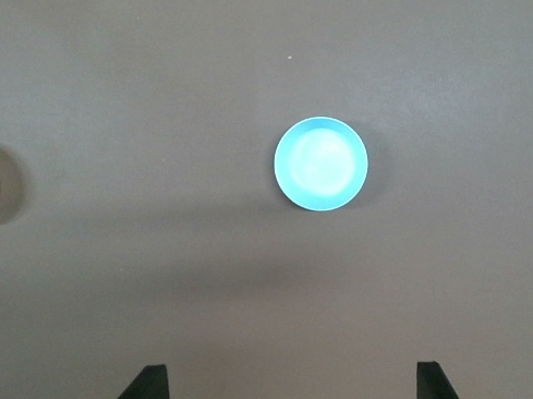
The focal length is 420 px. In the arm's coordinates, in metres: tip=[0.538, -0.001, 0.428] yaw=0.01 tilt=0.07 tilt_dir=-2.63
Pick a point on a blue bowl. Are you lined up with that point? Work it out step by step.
Blue bowl: at (320, 164)
Spot straight below the gripper: (329, 212)
Offset right in the picture ~ -0.010 m
Offset up in the picture ~ 0.067 m
Picture right, in the arm's axes = (cos(yaw), sin(yaw)) = (cos(0.01), sin(0.01)) = (1.000, 0.010)
Picture up, in the arm's axes = (-sin(yaw), cos(yaw)) = (-0.010, 1.000)
Move = offset right * picture right + offset up * picture up = -0.010 * (1.000, 0.010) + 0.067 * (-0.010, 1.000) = (-0.011, 0.067) m
Target = tip + move = (0.538, -0.001) + (-0.011, 0.067) = (0.527, 0.066) m
Distance to move = sqrt((-0.011)**2 + 0.067**2) = 0.068 m
Lined up (within 0.02 m)? 0.068 >= 0.02, so no
